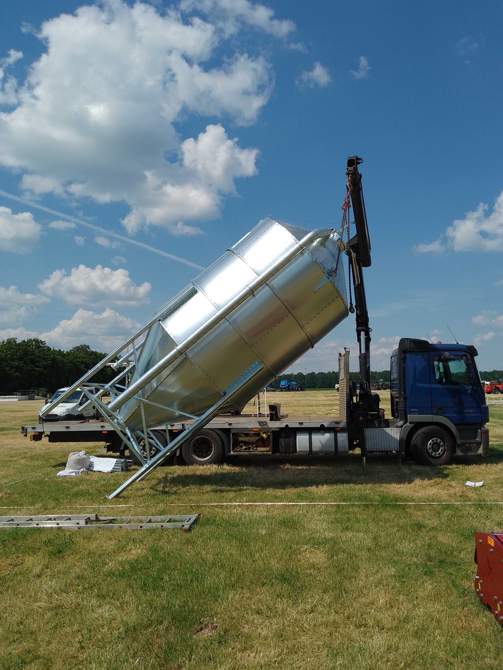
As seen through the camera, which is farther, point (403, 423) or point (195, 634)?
point (403, 423)

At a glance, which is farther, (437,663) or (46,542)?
(46,542)

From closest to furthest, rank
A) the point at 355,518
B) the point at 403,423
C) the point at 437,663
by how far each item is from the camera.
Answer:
the point at 437,663
the point at 355,518
the point at 403,423

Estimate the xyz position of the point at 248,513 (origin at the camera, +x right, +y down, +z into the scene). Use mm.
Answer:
(-52, 2978, 7797)

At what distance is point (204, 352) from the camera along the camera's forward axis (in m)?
9.29

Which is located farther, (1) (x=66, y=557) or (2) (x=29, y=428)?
(2) (x=29, y=428)

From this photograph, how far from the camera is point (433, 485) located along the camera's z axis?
985cm

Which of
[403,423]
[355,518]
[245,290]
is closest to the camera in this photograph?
[355,518]

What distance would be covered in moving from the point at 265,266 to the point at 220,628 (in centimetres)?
639

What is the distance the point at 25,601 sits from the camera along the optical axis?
498 centimetres

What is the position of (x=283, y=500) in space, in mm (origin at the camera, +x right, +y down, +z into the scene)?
(604, 3136, 8875)

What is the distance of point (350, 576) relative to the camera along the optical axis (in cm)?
541

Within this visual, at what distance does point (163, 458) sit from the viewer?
30.8 feet

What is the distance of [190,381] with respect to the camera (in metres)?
9.52

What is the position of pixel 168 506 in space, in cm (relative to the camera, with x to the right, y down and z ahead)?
(-152, 313, 852)

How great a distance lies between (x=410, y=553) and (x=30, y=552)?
508 cm

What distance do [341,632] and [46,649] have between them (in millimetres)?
2630

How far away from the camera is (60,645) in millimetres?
4180

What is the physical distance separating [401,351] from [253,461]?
17.2 ft

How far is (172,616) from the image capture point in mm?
4535

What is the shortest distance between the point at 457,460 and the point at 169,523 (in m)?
8.85

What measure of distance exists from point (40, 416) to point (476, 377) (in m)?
10.9

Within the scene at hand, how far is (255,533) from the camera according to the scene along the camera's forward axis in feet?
22.4
